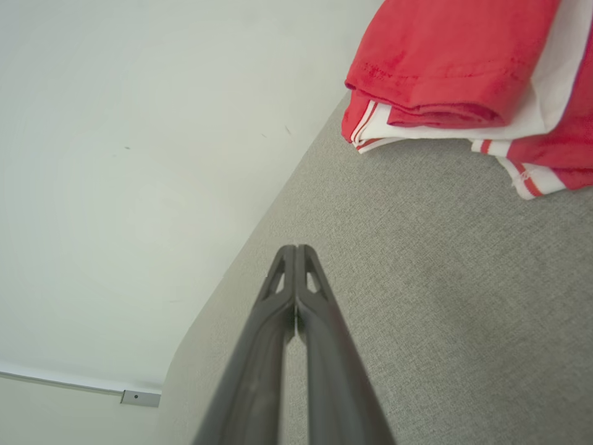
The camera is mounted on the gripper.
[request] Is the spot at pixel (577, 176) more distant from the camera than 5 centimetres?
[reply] yes
